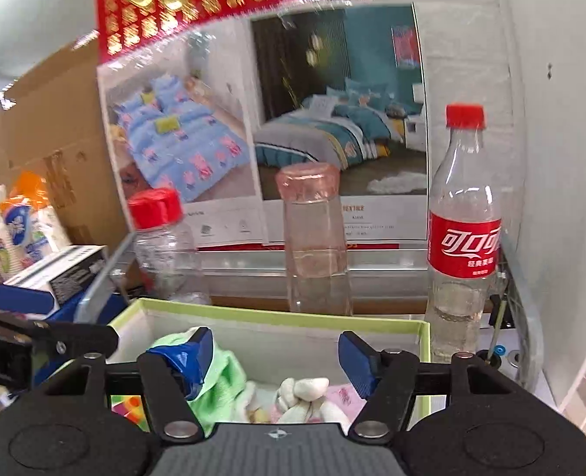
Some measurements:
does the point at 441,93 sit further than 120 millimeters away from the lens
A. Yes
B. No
A. Yes
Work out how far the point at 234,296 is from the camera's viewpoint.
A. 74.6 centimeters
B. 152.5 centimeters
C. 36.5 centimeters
C. 36.5 centimeters
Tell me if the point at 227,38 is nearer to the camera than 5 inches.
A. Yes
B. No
B. No
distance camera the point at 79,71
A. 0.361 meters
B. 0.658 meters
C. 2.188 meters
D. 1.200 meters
A. 0.361 meters
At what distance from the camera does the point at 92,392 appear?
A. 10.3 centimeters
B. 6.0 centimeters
B. 6.0 centimeters
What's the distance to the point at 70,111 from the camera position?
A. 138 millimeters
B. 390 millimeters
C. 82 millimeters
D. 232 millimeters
B. 390 millimeters
